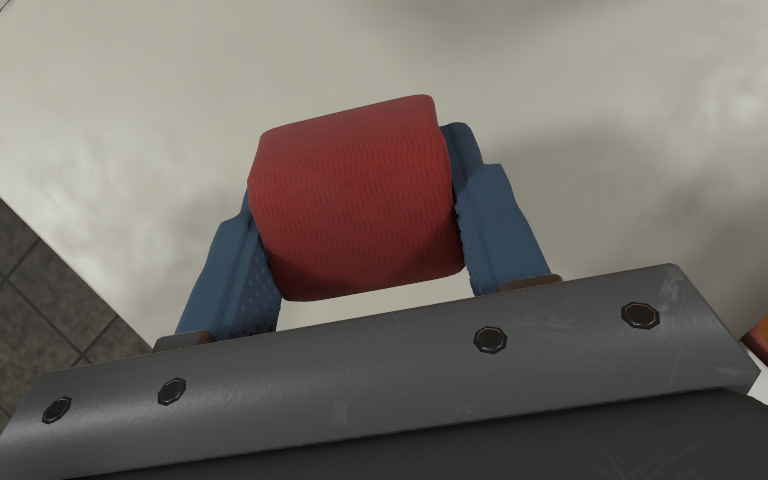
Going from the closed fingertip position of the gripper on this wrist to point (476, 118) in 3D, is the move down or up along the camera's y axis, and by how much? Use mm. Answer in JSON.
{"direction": "up", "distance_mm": 38}

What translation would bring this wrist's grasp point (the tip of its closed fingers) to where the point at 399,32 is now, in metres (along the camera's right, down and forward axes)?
(0.015, -0.082, 0.071)

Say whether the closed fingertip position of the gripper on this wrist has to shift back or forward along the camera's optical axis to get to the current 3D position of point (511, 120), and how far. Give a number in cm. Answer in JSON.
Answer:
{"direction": "forward", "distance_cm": 6.9}

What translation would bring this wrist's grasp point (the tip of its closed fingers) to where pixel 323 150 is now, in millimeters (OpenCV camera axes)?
(-9, 1, -37)

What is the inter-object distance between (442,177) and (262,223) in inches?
1.92

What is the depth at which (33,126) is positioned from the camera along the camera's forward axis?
24.7 centimetres

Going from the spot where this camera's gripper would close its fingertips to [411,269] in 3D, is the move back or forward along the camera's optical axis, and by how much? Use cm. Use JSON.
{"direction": "back", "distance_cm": 3.5}

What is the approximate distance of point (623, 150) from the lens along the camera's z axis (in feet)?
0.714

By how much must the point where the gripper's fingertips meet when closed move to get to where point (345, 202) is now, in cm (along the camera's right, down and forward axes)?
(-0.3, 1.5, -4.1)

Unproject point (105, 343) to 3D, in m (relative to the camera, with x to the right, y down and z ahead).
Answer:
(-0.788, 0.293, 1.225)

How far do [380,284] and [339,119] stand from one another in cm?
4.9

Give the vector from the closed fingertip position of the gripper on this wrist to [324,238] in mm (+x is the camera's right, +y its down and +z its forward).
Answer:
(-9, 25, -38)

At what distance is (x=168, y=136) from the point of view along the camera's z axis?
240 mm

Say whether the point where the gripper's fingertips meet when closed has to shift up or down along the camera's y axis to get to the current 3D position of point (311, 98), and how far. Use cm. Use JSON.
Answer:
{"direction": "up", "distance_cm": 5.0}

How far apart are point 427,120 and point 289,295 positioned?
0.062 metres

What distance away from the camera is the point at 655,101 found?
0.214 m

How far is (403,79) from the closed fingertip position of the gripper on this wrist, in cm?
9.5

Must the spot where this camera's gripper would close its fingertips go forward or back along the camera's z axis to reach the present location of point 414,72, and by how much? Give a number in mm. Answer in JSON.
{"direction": "forward", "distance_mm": 72}

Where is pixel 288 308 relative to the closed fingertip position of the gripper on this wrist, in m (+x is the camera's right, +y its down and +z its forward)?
(-0.046, 0.063, 0.090)

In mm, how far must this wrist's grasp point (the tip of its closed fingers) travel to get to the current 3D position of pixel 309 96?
99
